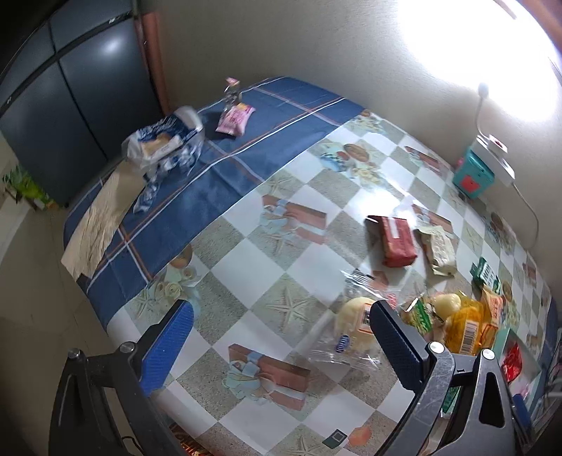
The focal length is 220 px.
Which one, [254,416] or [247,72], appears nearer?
[254,416]

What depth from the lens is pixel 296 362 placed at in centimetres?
20.6

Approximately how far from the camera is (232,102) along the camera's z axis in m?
0.357

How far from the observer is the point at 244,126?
0.357m

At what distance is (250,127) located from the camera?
376 mm

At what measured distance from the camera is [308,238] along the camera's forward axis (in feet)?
0.899

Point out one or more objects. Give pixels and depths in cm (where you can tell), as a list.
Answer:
- beige packet (439, 251): 25.3 cm
- wrapped bun (353, 328): 18.7 cm
- red packet (397, 242): 24.8 cm
- bread bag (165, 144): 30.6 cm
- dark cabinet (70, 98)
- pink packet (235, 119): 34.0 cm

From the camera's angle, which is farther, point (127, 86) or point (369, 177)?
point (127, 86)

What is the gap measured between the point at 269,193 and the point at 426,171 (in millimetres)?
330

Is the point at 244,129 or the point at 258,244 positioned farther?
the point at 244,129

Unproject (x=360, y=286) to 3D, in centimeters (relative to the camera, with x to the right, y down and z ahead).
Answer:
(9.9, 5.6, 24.8)

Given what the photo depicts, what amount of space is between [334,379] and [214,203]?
0.894 feet

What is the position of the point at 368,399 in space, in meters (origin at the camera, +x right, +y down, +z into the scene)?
(0.102, 0.183, 0.185)

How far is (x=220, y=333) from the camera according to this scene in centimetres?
21.8

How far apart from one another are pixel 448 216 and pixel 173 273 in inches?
17.91

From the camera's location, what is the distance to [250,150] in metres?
0.343

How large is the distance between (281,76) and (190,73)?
0.614 meters

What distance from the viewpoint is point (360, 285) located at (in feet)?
0.815
